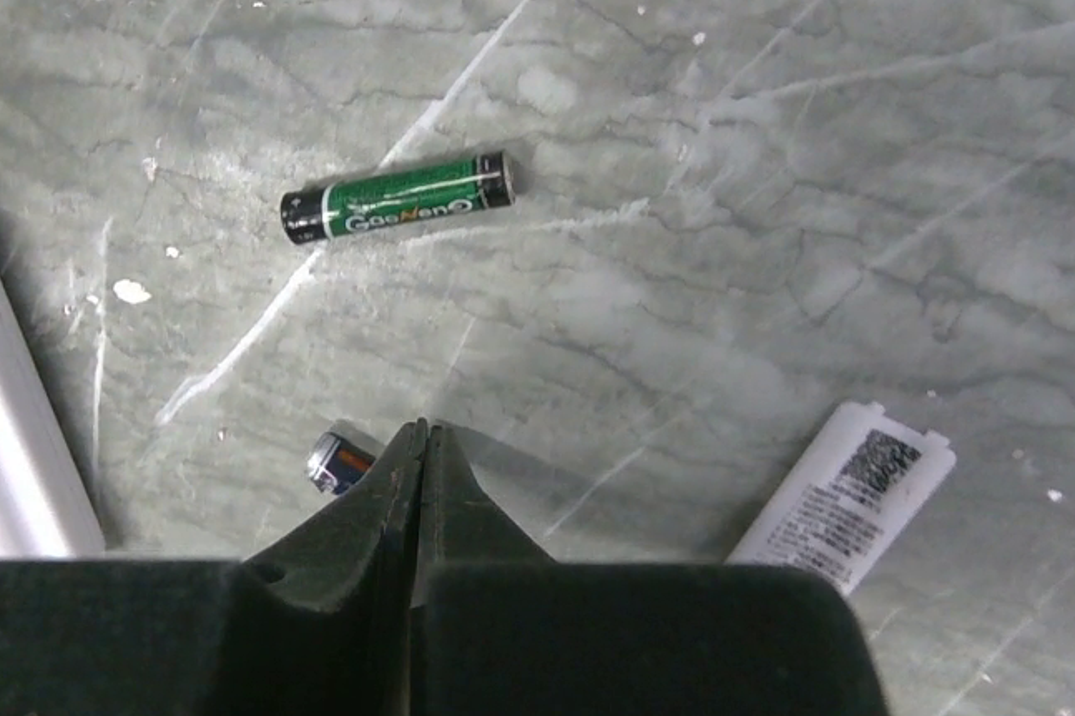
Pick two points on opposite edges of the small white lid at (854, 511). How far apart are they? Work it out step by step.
Physical span ≈ 2.5 cm
Opposite edges: (792, 466), (894, 541)
Apparent span = √((894 - 792)² + (541 - 466)²) = 127 px
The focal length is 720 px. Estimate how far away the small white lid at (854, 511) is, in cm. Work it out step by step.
Distance = focal length · physical span / apparent span = 720 · 2.5 / 127 = 14.2 cm
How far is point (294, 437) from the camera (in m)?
0.164
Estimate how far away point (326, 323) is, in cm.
15.1
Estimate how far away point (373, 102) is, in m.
0.130
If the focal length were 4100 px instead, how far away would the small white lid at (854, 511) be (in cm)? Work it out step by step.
Distance = focal length · physical span / apparent span = 4100 · 2.5 / 127 = 80.7 cm
